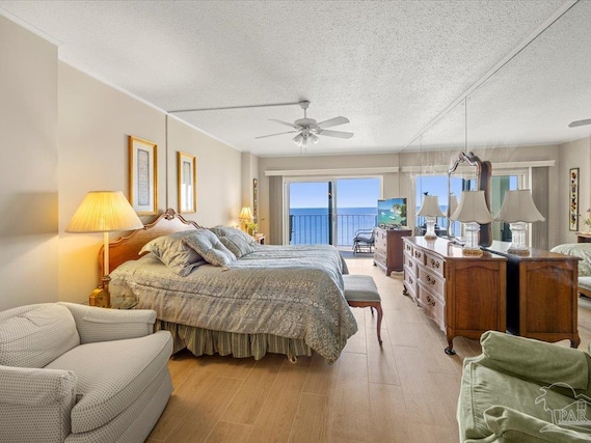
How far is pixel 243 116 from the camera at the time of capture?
13.0 feet

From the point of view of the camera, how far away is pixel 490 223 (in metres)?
2.83

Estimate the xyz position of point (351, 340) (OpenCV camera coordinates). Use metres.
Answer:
(0.55, 1.17, 2.85)

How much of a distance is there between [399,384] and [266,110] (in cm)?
325

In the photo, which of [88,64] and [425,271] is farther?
[425,271]

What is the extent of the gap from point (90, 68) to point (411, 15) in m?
2.70

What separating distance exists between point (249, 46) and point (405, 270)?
3.50m

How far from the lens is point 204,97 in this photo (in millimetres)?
3309

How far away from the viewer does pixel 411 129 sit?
4593 millimetres

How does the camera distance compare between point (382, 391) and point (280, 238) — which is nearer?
point (382, 391)

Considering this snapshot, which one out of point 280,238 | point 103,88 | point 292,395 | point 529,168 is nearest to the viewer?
point 292,395

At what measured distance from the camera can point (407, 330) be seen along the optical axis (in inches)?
120

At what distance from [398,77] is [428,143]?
244 centimetres

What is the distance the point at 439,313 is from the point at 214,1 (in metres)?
3.05

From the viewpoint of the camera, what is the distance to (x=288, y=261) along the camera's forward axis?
115 inches

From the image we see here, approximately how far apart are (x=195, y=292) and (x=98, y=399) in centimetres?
117

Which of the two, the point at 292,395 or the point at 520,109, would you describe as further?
the point at 520,109

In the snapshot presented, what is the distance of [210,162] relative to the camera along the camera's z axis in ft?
16.3

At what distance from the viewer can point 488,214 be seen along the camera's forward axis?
2.73 meters

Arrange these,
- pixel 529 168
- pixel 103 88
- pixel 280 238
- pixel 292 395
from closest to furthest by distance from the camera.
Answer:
pixel 292 395, pixel 529 168, pixel 103 88, pixel 280 238

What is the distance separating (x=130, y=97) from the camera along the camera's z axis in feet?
10.6

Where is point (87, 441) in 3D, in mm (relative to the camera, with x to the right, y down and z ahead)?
(-913, 970, 1308)

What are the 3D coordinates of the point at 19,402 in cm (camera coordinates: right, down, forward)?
(-120, 79, 130)
